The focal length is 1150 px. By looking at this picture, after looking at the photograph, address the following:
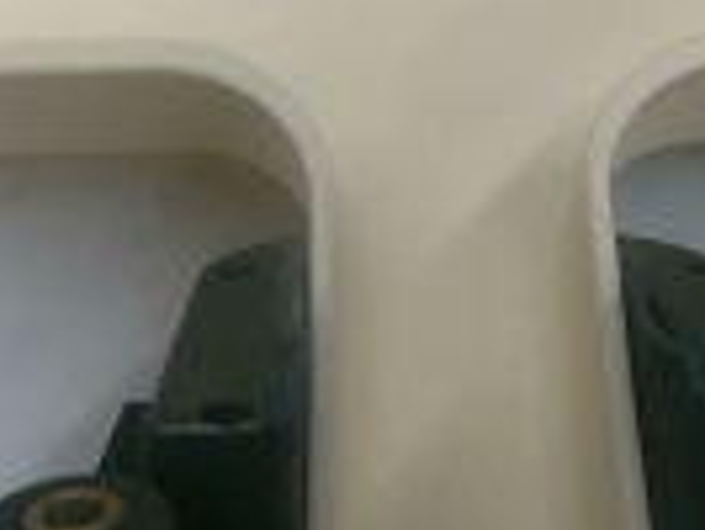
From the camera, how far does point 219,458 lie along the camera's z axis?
75mm

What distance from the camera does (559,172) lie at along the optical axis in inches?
4.41

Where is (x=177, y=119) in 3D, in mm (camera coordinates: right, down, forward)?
(-16, -13, 107)

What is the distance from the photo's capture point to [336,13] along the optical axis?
123 millimetres

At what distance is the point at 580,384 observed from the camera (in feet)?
0.330

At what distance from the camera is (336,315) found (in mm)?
105

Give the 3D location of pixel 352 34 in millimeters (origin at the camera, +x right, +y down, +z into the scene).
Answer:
(0, -23, 121)

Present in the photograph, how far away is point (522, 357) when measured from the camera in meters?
0.103

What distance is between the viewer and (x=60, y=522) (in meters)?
0.073

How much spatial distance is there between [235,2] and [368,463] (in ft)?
0.171

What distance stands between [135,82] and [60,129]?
0.041 ft

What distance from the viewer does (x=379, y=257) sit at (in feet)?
0.356

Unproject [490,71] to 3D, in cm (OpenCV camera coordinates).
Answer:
(1.4, -1.9, 11.9)

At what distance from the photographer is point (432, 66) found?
11.9 cm

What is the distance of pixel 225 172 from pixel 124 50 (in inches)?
1.06
